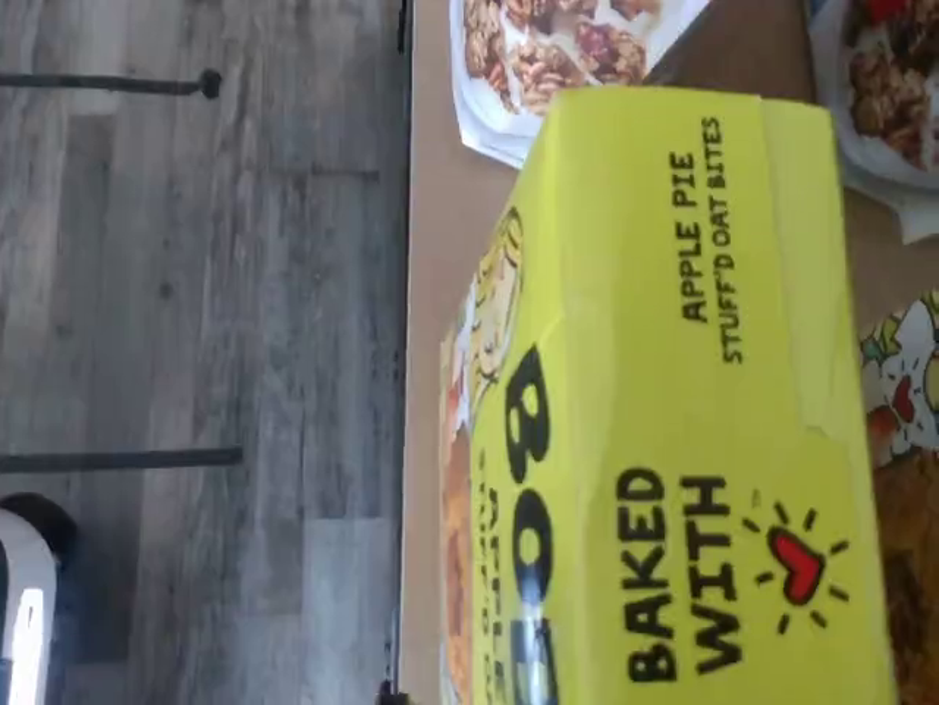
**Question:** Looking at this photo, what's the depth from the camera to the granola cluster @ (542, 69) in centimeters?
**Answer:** 25.2 centimetres

